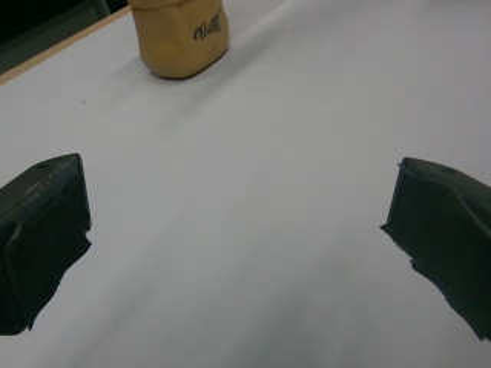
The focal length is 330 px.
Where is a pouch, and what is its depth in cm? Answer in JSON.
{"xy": [181, 36], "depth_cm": 26.4}
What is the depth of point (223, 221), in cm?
17.4
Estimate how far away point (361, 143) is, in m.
0.195
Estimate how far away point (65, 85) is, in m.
0.340
